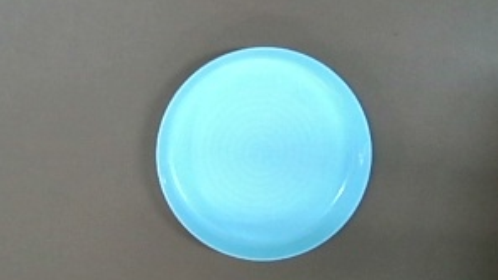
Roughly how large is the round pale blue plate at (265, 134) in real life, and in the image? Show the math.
Actual span ≈ 18.7 cm
Opposite edges: (188, 230), (339, 78)
Span in the image = √((339 - 188)² + (230 - 78)²) = 214 px
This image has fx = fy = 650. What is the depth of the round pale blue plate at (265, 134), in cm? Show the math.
Distance = focal length × actual span / span in the image = 650 × 18.7 / 214 = 56.8 cm
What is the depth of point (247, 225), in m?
0.58
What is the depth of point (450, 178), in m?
0.58
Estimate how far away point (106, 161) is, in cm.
58.4
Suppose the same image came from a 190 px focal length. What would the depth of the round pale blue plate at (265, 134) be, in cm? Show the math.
Distance = focal length × actual span / span in the image = 190 × 18.7 / 214 = 16.6 cm
